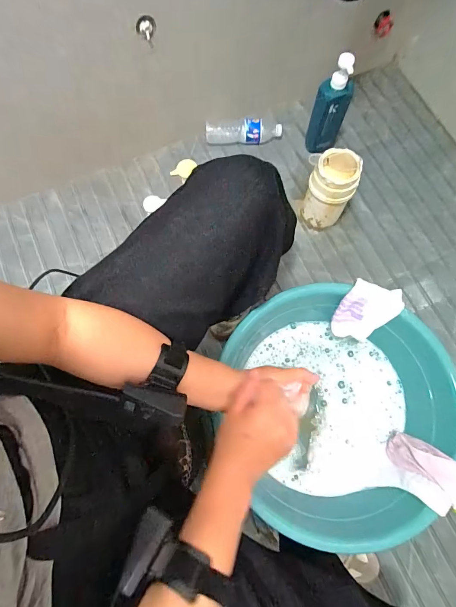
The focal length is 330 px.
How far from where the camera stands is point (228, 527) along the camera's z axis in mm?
324

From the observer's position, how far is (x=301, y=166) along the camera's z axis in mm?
952

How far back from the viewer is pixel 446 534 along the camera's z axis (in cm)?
73.1

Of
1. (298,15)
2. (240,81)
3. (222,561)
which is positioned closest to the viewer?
(222,561)

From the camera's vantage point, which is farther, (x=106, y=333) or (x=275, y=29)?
(x=275, y=29)

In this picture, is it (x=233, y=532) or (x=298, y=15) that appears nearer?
(x=233, y=532)

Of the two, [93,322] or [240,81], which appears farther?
[240,81]

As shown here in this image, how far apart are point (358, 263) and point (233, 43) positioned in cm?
67.0

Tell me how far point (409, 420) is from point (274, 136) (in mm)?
800

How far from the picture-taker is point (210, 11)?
2.514 feet

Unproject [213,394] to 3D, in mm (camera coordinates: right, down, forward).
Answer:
(-17, 108, 386)

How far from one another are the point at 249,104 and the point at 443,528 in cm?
129.7

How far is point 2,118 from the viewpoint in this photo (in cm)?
72.1

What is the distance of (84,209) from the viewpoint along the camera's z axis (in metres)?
0.950

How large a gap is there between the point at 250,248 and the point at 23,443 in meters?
0.325

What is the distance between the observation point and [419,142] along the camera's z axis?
986mm

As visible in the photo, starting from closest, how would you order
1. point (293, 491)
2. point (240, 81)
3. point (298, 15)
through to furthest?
point (293, 491) → point (298, 15) → point (240, 81)

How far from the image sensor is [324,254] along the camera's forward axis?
896mm

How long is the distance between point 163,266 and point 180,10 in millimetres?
743

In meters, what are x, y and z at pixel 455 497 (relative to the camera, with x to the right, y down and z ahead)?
(0.332, 0.285, 0.473)

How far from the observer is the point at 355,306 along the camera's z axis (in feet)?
1.880

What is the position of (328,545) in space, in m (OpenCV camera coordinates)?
(0.146, 0.354, 0.471)

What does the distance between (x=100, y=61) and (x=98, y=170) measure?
0.932 feet
